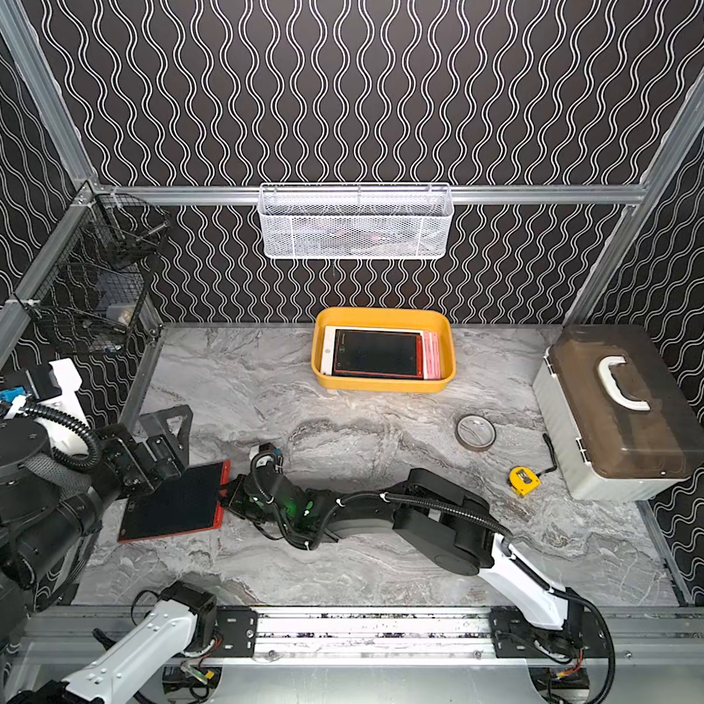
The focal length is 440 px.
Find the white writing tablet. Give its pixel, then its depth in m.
(330, 333), 1.180 m
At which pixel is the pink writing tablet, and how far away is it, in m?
(432, 360), 1.125 m
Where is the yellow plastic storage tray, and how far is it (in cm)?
(440, 322), 115.2 cm
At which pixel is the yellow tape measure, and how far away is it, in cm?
(524, 483), 91.5 cm
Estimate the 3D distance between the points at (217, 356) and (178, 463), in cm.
77.1
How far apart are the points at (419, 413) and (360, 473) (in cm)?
21.0
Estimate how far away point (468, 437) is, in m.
1.009
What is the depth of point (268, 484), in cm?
70.7
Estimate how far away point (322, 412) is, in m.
1.051
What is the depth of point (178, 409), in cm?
46.1
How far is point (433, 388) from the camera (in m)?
1.068
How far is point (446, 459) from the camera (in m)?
0.976
